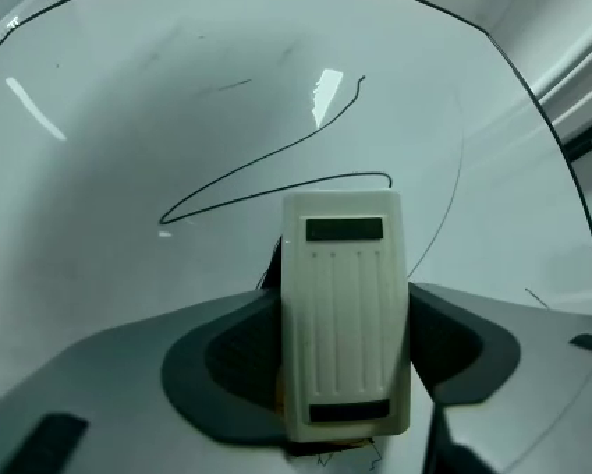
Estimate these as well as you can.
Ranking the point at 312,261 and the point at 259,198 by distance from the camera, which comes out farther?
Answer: the point at 259,198
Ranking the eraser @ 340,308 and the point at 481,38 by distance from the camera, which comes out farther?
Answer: the point at 481,38
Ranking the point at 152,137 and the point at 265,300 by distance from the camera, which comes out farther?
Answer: the point at 152,137
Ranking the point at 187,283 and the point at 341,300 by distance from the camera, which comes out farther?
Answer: the point at 187,283
